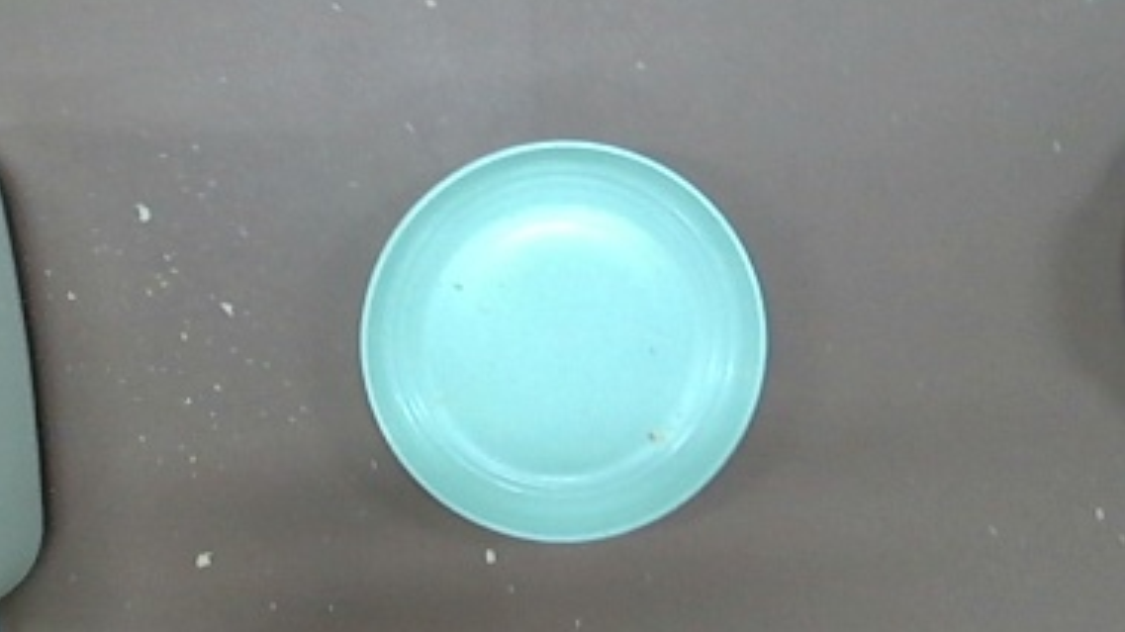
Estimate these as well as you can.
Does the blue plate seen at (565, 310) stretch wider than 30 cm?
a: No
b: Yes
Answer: a: No
